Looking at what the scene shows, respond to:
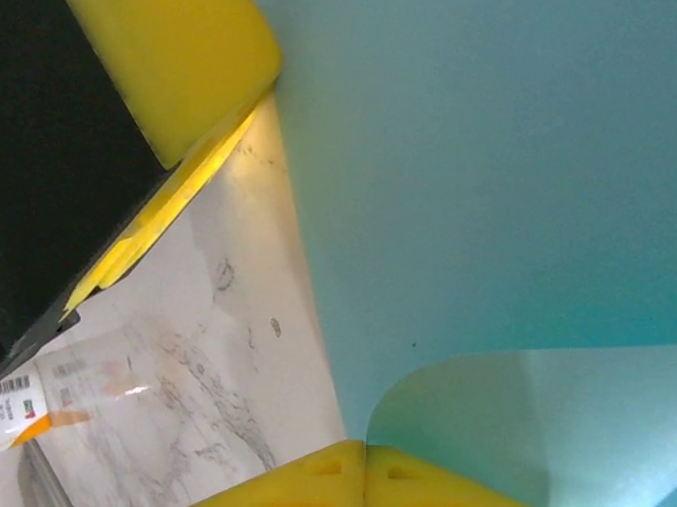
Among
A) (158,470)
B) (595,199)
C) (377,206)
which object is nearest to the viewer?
(595,199)

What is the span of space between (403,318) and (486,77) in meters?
0.045

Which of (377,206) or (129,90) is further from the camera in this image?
(377,206)

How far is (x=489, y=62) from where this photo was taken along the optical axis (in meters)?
0.076

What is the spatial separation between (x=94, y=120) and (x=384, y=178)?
47 millimetres

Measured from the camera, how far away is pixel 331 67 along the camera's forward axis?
0.102 metres

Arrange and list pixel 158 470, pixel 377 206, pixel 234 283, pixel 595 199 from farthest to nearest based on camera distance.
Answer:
pixel 158 470
pixel 234 283
pixel 377 206
pixel 595 199

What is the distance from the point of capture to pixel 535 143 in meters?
0.073

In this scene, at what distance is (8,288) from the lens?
7.6 centimetres

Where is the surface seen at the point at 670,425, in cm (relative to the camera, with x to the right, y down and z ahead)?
(4.2, 2.2, 6.5)

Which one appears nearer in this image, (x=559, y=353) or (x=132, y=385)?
(x=559, y=353)

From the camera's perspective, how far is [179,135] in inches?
3.20

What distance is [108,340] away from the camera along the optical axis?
0.263m

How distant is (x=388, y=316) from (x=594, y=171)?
0.048 m

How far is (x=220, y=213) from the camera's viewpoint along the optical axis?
5.81 inches

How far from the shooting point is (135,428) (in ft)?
0.840

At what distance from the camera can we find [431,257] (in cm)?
9.1

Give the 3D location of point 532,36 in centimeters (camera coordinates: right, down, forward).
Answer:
(2.6, -2.9, 7.0)

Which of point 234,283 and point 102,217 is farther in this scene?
point 234,283

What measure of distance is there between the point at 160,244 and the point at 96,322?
4.47 inches

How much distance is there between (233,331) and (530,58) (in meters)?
0.113

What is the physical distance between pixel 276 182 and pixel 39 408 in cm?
42.0

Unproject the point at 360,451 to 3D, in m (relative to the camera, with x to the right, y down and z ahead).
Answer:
(0.004, 0.032, 0.084)
